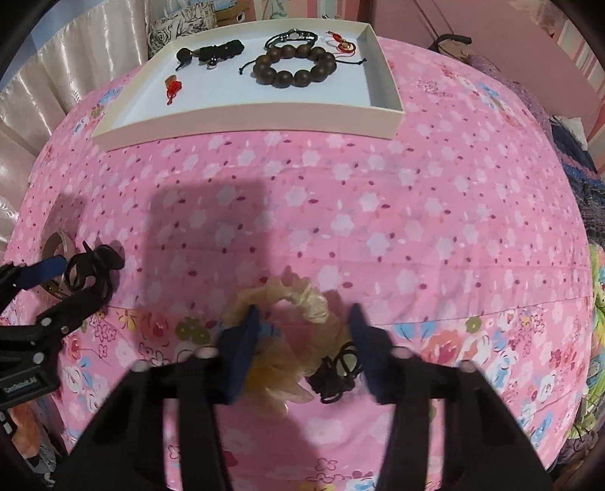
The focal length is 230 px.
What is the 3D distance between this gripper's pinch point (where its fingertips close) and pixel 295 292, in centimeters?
1.3

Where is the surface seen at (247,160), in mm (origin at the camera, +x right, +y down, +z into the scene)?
(-44, -70, 175)

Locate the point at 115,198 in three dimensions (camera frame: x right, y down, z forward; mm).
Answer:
(-187, -49, 172)

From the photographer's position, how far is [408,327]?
5.25 inches

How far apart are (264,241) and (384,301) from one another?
0.289 ft

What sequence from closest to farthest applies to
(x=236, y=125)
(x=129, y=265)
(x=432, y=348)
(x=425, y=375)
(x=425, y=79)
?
(x=425, y=375) → (x=432, y=348) → (x=129, y=265) → (x=236, y=125) → (x=425, y=79)

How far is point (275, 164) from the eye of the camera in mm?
173

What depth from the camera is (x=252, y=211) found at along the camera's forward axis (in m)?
0.161

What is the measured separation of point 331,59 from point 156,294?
0.929ft

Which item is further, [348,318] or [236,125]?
[236,125]

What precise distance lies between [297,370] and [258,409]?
0.042m

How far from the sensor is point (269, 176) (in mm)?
170

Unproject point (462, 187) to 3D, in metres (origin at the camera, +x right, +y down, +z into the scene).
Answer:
(0.135, -0.052, 0.160)

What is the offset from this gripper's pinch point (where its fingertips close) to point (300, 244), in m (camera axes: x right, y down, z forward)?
(-0.003, -0.039, 0.023)

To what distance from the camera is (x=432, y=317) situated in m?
0.134

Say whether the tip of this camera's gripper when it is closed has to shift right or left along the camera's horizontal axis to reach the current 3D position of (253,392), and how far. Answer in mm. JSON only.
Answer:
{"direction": "left", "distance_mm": 29}

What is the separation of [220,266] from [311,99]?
0.175 meters

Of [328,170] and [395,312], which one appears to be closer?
[395,312]

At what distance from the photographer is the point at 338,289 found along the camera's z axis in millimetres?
143

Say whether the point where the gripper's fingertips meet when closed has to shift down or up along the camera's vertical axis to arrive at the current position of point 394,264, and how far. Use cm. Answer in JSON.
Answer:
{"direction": "up", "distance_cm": 2.6}

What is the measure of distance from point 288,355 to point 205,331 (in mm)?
57

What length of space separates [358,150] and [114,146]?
0.270 m

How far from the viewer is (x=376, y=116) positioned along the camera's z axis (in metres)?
0.154

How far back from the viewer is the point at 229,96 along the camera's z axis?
0.202 meters

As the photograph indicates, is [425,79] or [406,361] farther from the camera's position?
[425,79]

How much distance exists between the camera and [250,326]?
0.097 metres

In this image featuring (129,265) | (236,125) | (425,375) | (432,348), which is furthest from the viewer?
(236,125)
